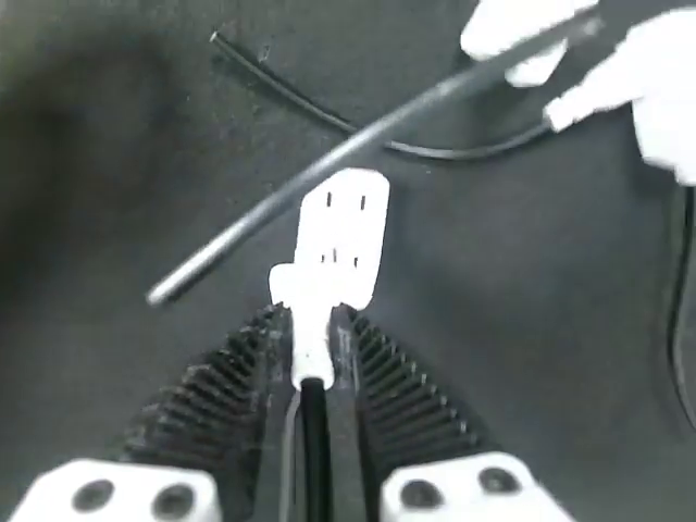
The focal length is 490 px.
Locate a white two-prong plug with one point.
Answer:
(317,290)

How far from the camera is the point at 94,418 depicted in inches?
8.24

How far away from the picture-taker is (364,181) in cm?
17.0

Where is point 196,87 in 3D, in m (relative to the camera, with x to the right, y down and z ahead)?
(-0.051, -0.058, 0.172)

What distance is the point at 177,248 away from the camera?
191 millimetres

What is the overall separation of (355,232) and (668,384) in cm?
16.3

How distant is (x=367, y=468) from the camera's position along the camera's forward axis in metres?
0.086

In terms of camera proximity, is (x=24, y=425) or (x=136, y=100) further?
(x=24, y=425)

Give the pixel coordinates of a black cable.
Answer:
(358, 143)

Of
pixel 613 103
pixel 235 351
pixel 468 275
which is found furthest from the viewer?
pixel 468 275

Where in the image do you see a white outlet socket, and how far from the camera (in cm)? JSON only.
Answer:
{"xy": [346, 223], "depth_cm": 16.8}

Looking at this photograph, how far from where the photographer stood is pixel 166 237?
0.189m

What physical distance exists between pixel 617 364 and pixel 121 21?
0.235 m

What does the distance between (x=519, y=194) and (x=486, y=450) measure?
12.8 cm

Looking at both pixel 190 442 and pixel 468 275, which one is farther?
pixel 468 275

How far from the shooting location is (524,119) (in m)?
0.183

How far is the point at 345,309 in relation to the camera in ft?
0.430

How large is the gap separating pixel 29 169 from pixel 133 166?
0.117 feet

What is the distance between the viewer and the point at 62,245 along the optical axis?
0.612 feet

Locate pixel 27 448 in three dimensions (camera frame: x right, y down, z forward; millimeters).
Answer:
(-135, 84, 212)
